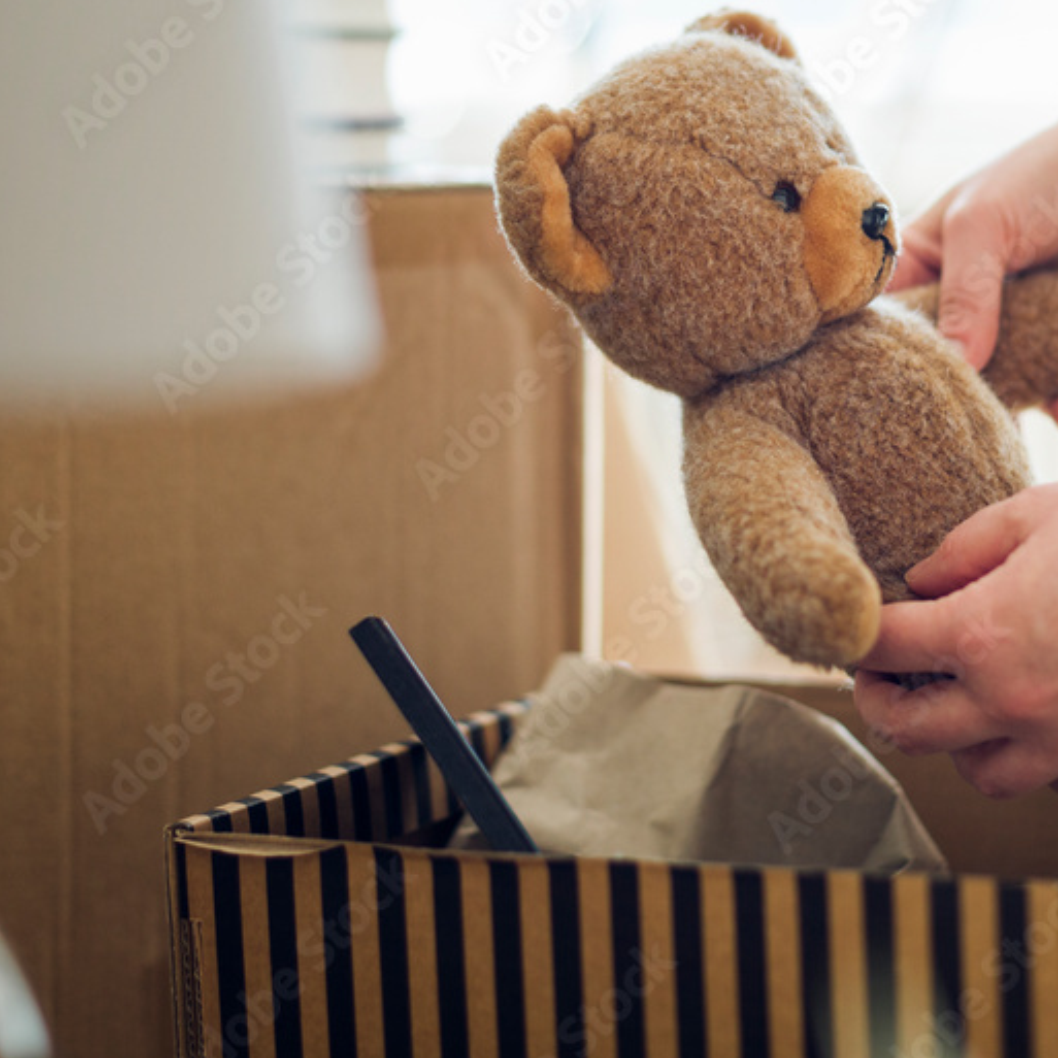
Tell which is farther away: the brown teddy bear seen at x=838, y=372 or the stack of books seen at x=333, y=11.
stack of books

Is the crumpled paper seen at x=698, y=776 nearer than 95 cm to the camera or not? True or false?
True

Work out how far point x=238, y=669 is from the camera's viewpoint. (Unit: centimeters) Digits only.
66.6

Give an estimate of the distance between the stack of books seen at x=333, y=11 and the brown teddy bear seen at x=838, y=372. (Unit: centimeters) Digits only.
37.1

